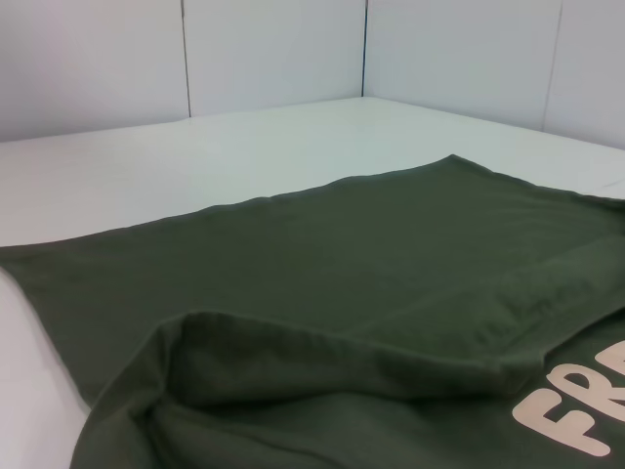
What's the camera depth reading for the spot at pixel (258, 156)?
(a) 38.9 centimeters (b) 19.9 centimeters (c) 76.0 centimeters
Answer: c
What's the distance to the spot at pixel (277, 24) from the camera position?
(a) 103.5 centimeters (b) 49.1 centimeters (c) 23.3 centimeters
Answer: a
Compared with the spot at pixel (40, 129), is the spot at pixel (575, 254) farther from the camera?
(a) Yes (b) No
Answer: b
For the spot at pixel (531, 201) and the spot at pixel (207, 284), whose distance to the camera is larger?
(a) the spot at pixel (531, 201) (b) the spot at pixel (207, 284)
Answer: a
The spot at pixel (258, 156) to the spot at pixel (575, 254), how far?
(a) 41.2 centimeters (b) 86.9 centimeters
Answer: a
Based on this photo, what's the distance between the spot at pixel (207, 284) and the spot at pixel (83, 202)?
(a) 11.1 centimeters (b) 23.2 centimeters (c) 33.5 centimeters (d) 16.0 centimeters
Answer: b
